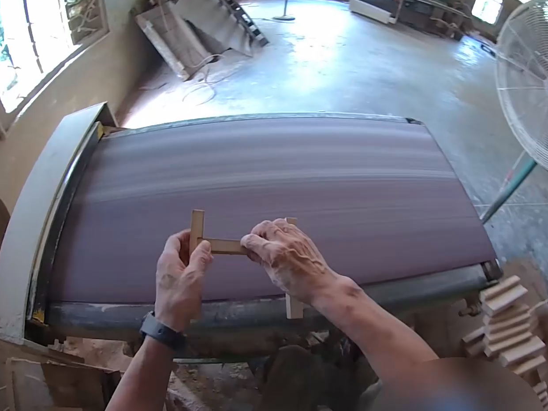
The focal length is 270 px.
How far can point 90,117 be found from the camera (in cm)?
65.9

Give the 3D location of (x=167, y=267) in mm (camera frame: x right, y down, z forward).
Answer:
(-130, 70, 302)

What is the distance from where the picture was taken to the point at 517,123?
1.930 ft

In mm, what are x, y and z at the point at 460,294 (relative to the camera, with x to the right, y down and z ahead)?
(358, 169, 412)

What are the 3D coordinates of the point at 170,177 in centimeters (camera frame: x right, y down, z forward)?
(-21.8, -6.2, 53.6)

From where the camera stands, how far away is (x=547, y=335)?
0.41 meters

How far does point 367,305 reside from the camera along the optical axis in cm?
28.7

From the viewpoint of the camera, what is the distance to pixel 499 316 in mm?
382

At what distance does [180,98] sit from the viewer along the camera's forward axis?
235.5cm

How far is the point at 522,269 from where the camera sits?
0.57 m

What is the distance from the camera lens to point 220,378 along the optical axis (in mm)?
961

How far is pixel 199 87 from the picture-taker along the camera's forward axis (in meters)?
2.49

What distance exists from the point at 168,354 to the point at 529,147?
1.05 meters
